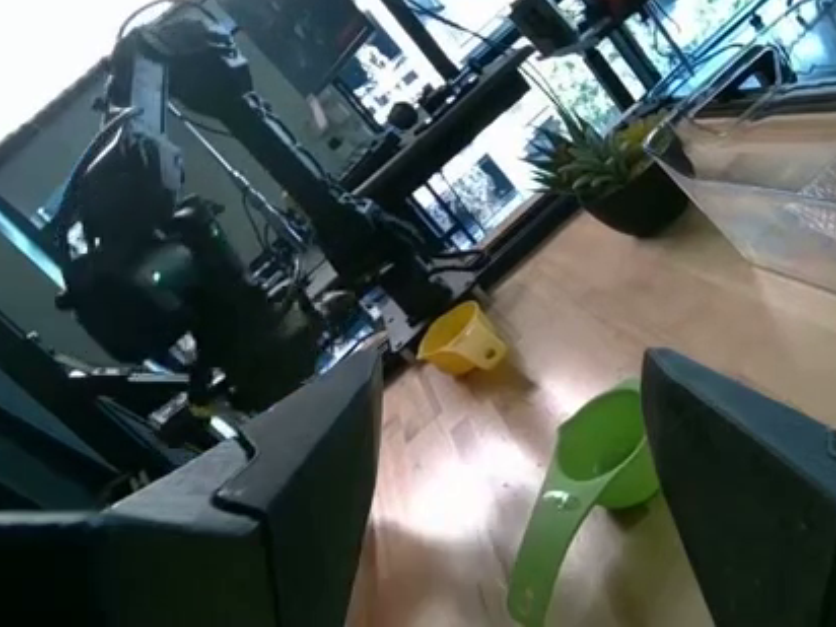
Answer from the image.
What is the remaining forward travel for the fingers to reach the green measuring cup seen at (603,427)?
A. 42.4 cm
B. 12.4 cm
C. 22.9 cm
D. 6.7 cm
C.
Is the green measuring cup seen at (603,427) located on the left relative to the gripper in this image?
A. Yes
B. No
B.
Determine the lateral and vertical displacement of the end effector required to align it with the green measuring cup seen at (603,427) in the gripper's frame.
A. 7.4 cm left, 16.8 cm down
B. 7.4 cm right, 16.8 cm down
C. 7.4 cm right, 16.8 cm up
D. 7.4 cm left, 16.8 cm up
B.
